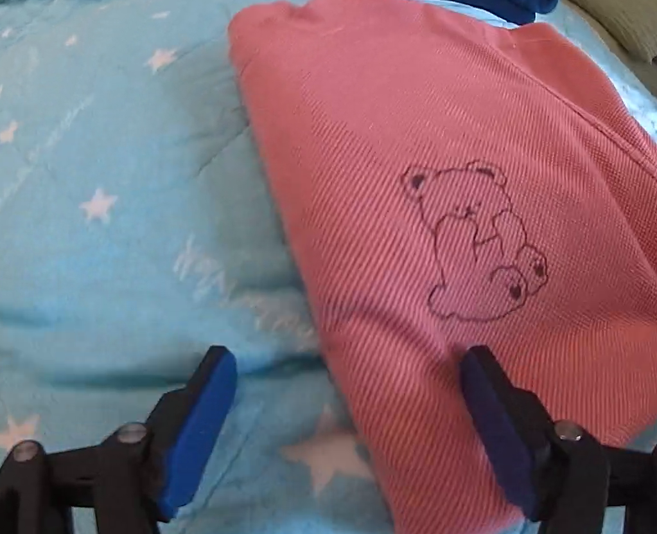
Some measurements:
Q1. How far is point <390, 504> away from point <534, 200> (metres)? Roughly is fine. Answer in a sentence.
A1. The 3D distance between point <390, 504> and point <534, 200> comes to 0.11 metres.

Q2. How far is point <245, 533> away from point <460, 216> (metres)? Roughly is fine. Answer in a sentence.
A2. The 3D distance between point <245, 533> and point <460, 216> comes to 0.12 metres.

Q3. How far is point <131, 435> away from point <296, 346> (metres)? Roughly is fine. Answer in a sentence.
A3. The 3D distance between point <131, 435> and point <296, 346> comes to 0.07 metres.

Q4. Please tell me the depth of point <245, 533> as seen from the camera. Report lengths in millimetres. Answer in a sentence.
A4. In camera coordinates, point <245, 533> has a depth of 93 millimetres.

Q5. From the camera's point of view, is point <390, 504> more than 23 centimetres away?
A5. No.

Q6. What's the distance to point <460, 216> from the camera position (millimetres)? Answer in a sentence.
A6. Point <460, 216> has a depth from the camera of 121 millimetres.

